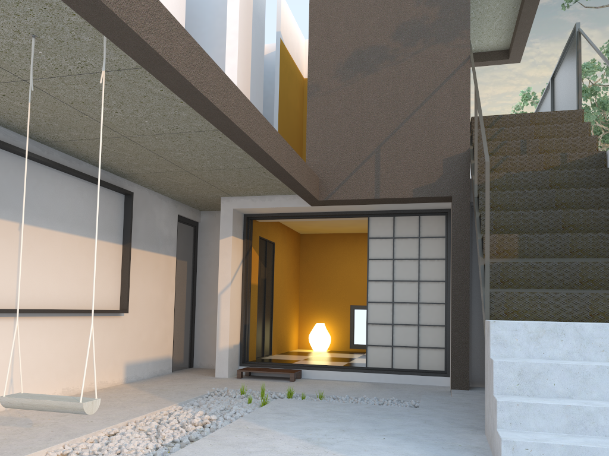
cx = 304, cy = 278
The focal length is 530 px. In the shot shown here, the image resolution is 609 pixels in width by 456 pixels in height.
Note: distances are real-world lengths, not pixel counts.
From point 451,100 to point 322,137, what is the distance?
141 centimetres

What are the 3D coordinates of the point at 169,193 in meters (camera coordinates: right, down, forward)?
(-1.61, -1.01, 6.26)

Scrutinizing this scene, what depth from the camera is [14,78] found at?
125 inches

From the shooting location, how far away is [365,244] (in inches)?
360

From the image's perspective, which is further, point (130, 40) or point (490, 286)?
point (490, 286)

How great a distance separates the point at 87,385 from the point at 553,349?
410cm

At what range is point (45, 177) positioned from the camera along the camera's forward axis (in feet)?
14.6

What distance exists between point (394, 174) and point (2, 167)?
3631 millimetres

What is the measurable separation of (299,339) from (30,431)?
20.2ft

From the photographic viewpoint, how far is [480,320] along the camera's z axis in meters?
5.67

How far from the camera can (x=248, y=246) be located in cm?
676

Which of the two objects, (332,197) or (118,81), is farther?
(332,197)

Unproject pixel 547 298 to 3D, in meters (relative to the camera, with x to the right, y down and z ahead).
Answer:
(1.54, 0.13, 3.33)

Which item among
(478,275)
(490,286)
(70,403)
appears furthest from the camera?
(478,275)

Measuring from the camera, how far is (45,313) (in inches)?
177

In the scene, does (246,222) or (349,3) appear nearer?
(349,3)

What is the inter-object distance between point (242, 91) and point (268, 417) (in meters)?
4.50

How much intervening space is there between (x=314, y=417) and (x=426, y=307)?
285 cm

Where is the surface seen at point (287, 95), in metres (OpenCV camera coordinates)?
(-0.28, -2.98, 8.59)

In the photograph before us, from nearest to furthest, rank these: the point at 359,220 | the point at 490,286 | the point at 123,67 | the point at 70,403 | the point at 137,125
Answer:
1. the point at 70,403
2. the point at 123,67
3. the point at 490,286
4. the point at 137,125
5. the point at 359,220

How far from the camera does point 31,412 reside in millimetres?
4017

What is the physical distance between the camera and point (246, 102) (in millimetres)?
3638

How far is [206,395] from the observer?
5024 millimetres
